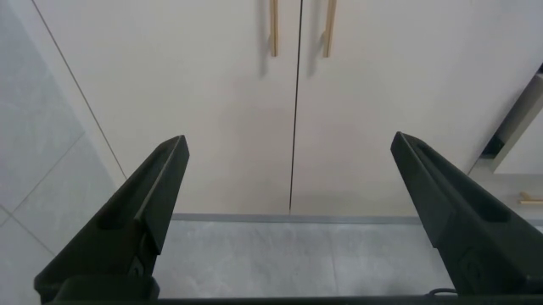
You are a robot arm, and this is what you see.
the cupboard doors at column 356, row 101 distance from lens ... 52 cm
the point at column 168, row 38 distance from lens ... 44 cm
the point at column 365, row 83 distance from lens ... 50 cm
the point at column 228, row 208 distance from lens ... 74 cm
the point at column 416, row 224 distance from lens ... 81 cm
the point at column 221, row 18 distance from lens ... 42 cm
